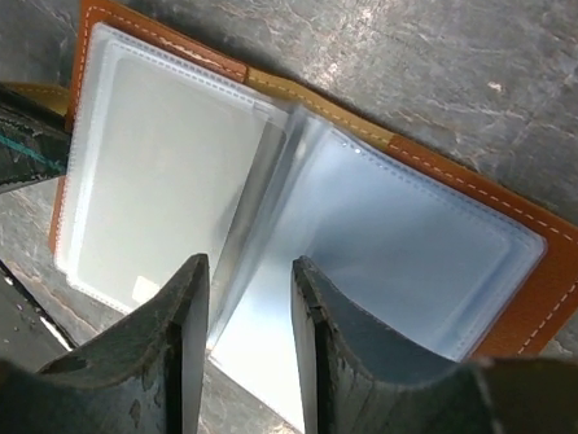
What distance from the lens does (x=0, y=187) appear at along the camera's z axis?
6.29 inches

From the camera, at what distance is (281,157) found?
148 mm

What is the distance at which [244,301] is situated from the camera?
17.3 cm

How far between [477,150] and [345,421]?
0.085 meters

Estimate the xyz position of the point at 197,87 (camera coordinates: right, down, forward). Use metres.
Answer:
(-0.027, -0.038, 0.145)

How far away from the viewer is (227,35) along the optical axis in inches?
5.76

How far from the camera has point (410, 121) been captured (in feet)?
0.433

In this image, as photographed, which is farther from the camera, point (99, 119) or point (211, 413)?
point (211, 413)

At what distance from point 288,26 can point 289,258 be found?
0.069 metres

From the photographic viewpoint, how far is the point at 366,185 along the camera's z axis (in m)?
0.140

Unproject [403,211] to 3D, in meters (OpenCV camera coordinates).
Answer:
(0.030, -0.001, 0.138)

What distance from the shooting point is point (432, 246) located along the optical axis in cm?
13.7

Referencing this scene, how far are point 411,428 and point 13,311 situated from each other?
0.248 metres

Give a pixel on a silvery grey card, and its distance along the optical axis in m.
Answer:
[154,174], 0.161 m

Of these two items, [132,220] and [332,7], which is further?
[132,220]

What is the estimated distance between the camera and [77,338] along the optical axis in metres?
0.229

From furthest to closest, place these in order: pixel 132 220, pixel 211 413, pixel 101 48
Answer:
pixel 211 413 > pixel 132 220 > pixel 101 48

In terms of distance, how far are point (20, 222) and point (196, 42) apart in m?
0.132
